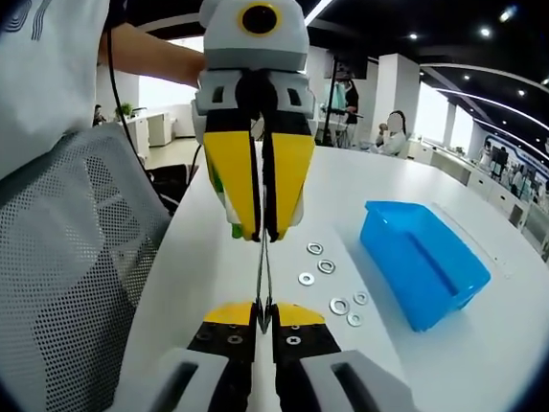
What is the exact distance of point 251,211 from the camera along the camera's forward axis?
71 mm

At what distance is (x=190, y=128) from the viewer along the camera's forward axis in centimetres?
391.4

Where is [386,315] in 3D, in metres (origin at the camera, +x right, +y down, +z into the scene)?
(0.107, 0.102, 0.149)

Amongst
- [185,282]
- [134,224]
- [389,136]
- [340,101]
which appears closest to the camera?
[185,282]

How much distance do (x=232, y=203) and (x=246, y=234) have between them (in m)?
0.012

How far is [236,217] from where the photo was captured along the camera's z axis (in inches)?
2.80

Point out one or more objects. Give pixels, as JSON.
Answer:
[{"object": "mesh chair", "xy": [74, 295]}, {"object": "blue container", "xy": [423, 261]}]

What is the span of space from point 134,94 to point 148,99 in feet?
1.273

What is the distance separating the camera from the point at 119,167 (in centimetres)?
18.8

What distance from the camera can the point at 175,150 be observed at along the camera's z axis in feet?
10.464

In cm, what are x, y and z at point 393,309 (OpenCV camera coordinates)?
(11.8, 10.0, 15.5)

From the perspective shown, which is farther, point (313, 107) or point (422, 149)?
point (422, 149)

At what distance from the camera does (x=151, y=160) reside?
2738 mm

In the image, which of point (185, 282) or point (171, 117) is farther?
point (171, 117)

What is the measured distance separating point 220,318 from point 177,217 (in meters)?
0.210

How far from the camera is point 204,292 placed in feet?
0.529

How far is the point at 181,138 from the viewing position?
405.2 centimetres

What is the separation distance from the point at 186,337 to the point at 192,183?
0.296 metres
